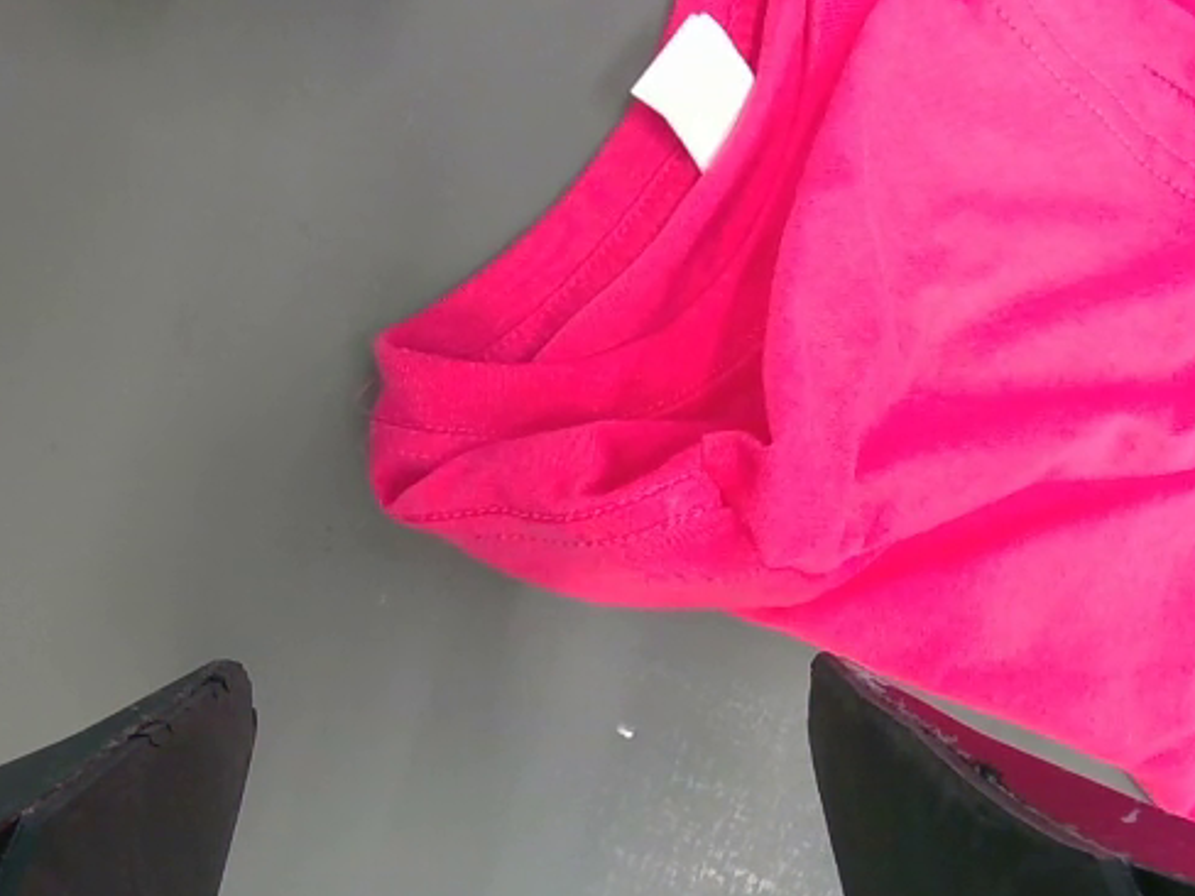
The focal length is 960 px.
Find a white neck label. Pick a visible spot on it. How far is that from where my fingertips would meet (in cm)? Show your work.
Where the fingertips would meet: pixel (525, 683), depth ≈ 14.9 cm
White neck label: pixel (696, 86), depth ≈ 22.6 cm
Ahead = object depth − fingertip depth = 22.6 − 14.9 = 7.7 cm
Right of the fingertips ≈ 4.1 cm
Down from the fingertips ≈ -13.2 cm
Distance = √(ahead² + right² + down²) = √(7.7² + 4.1² + (-13.2)²) = 15.8 cm
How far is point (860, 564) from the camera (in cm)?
23.6
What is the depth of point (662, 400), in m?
0.233
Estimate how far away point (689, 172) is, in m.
0.235
